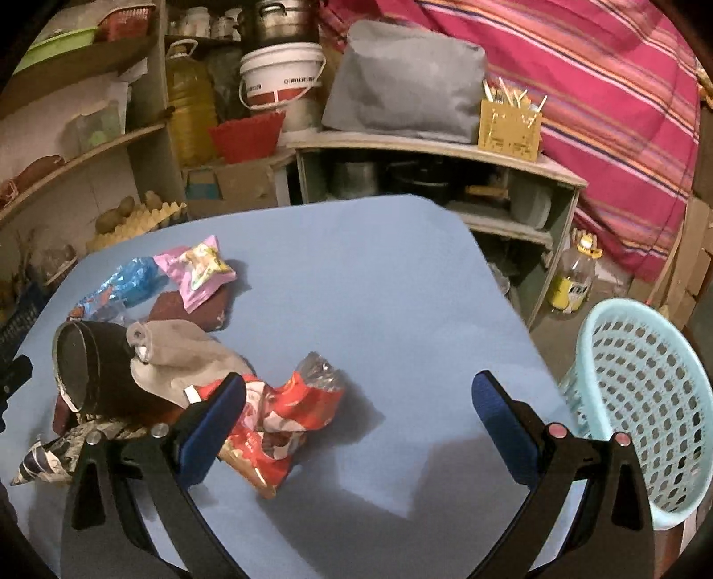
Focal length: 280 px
1. Is it the spot at (470, 117) or the spot at (306, 403) that's closer to the camera?
a: the spot at (470, 117)
b: the spot at (306, 403)
b
2. In this image, is the spot at (227, 127) over 90 cm away from the camera?
a: Yes
b: No
b
3. Find the depth of the spot at (378, 58).
a: 93 cm
b: 16 cm
c: 29 cm
d: 52 cm
d
4. Looking at this photo, is the spot at (168, 246) farther from the camera than the spot at (387, 378)?
a: No
b: Yes
b
5. please estimate depth for the spot at (302, 287)
a: 12 cm
b: 26 cm
c: 6 cm
b
6. Calculate the distance from the spot at (168, 246) to the spot at (470, 117).
a: 71 cm
b: 35 cm
c: 8 cm
d: 17 cm
a
